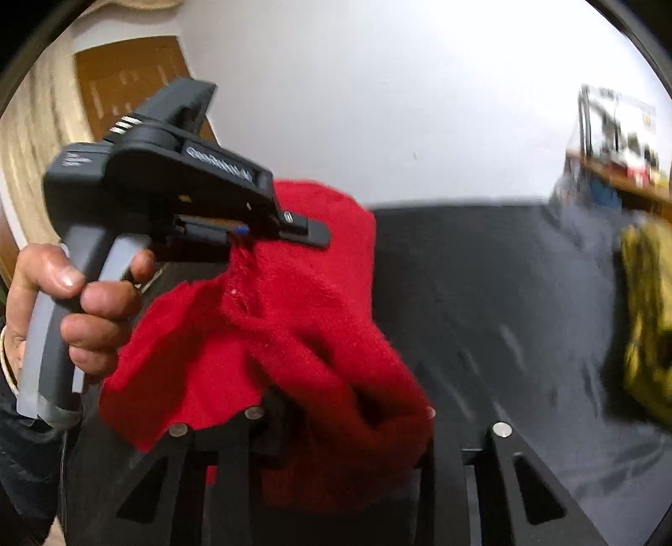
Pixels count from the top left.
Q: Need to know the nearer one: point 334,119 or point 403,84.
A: Point 403,84, by the look of it.
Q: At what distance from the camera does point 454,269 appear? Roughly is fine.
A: Point 454,269 sits about 10 in away.
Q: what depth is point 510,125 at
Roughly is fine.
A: About 24 in from the camera.
